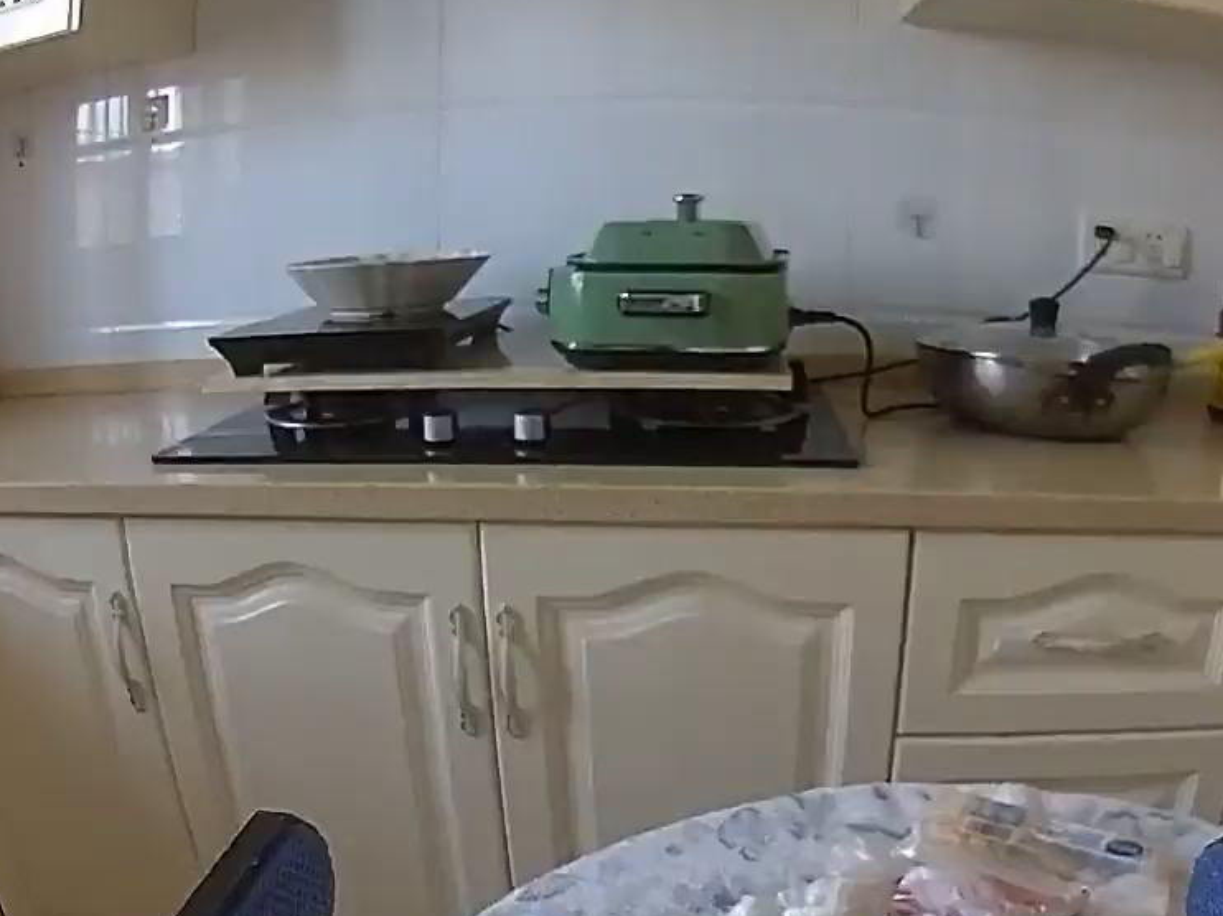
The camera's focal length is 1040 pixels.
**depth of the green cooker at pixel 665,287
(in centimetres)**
approx. 94.2 cm

